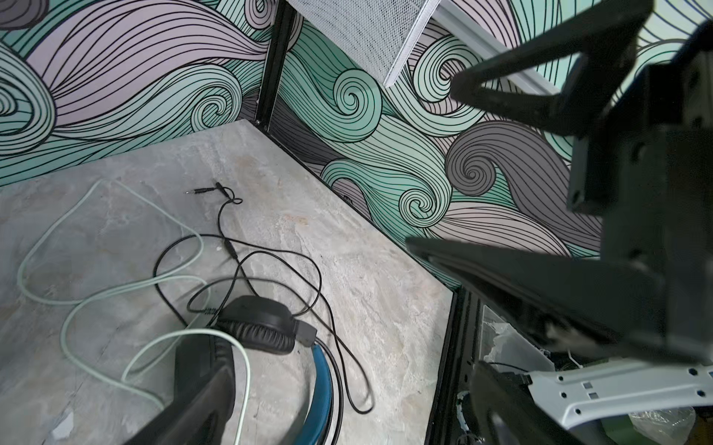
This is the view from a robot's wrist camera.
Where along the depth axis is the spot at pixel 266,41, counting from the camera (centimeters)? Just the number. 60.0
Relative to the camera, is the spot at pixel 580,275 farther off than the spot at pixel 142,379? nope
How far into the scene is the spot at pixel 88,136, counting from the camera (centimeters)? Just the number. 42.0
What depth does the camera see the spot at pixel 213,122 at (centimeters)? Just the number. 61.9
What distance separates the spot at pixel 627,35 from the camera (centimeters)? Just the number. 10.0
How long would a straight line from the spot at pixel 580,275 to the spot at pixel 213,122 be (centimeters)? Just the number. 72.9
Depth reading at the spot at pixel 434,421 (centimeters)? Just the number. 42.9
